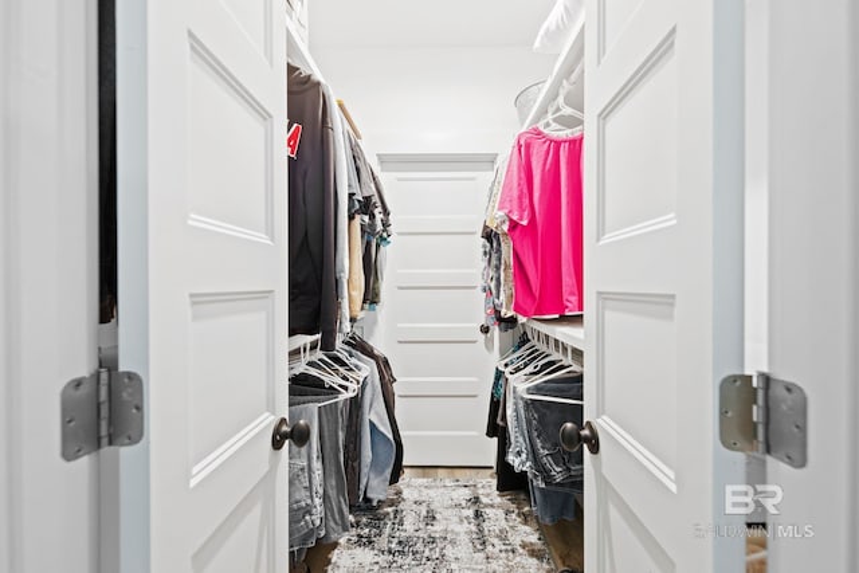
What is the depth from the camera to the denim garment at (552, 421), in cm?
165.5
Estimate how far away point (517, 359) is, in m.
2.473
